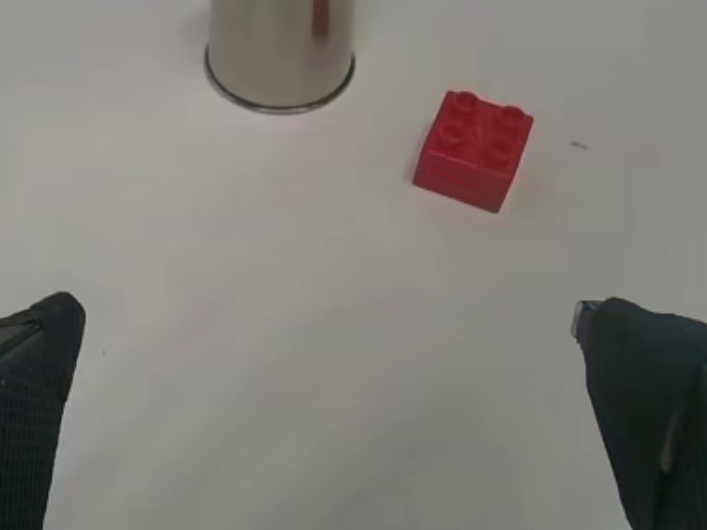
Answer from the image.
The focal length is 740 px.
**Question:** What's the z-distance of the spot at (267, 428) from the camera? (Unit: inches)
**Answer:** 7.9 inches.

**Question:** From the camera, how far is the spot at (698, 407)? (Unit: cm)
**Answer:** 7.6 centimetres.

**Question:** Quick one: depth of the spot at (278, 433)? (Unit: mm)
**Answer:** 200 millimetres.

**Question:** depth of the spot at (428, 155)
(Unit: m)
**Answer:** 0.249 metres.

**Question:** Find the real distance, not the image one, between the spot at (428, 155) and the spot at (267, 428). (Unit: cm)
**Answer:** 10.6 centimetres.

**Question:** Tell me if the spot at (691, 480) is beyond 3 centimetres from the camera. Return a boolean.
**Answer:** True

